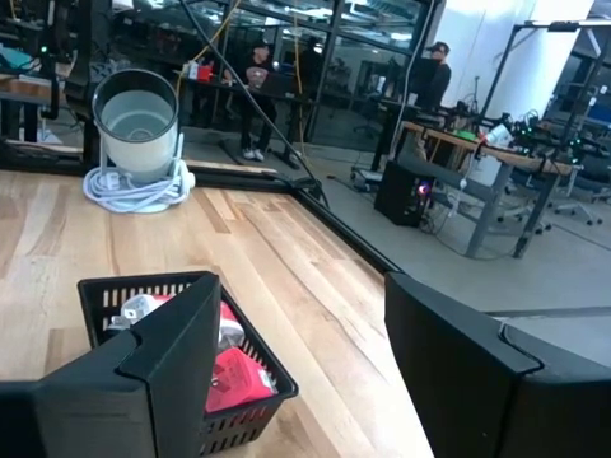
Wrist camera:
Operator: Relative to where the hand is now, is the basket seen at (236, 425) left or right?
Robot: left
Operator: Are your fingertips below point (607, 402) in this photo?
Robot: no
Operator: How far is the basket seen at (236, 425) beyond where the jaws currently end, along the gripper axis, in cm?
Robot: about 9.9 cm
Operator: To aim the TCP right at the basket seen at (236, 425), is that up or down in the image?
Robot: down
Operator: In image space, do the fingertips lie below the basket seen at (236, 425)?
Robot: no
